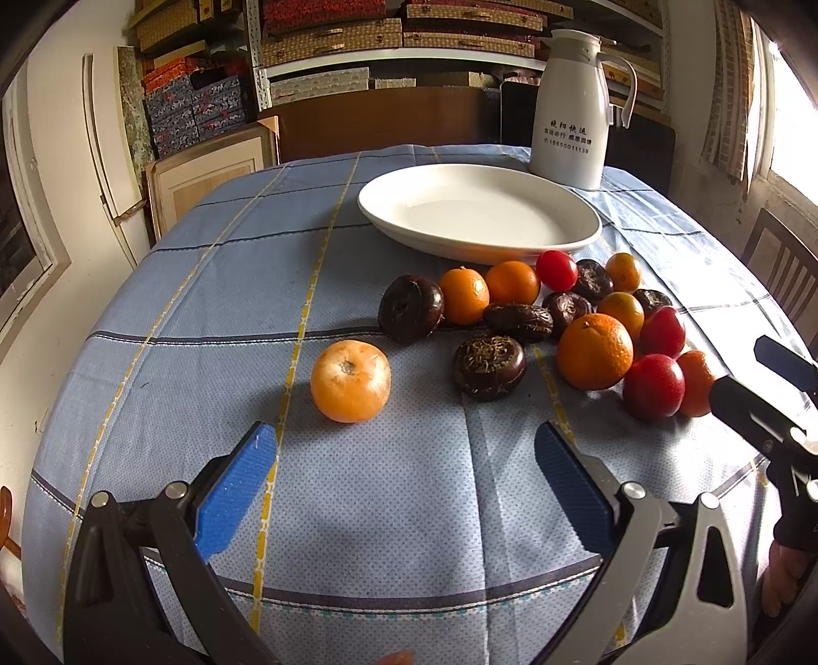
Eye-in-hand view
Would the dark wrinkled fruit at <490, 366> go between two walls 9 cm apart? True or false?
true
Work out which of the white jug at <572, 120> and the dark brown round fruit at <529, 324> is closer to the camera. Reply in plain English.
In the comparison between the white jug at <572, 120> and the dark brown round fruit at <529, 324>, the closer to the camera is the dark brown round fruit.
